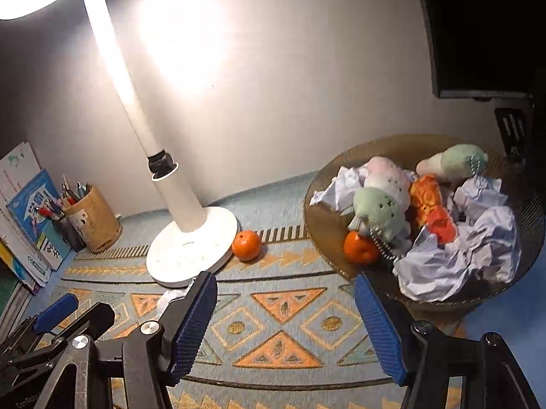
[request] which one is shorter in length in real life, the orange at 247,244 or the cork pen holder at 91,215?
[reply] orange
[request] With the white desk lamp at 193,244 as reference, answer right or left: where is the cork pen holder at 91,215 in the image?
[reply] left
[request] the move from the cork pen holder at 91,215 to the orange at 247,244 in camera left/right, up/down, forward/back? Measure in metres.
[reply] 0.330 right / 0.030 down / 0.088 back
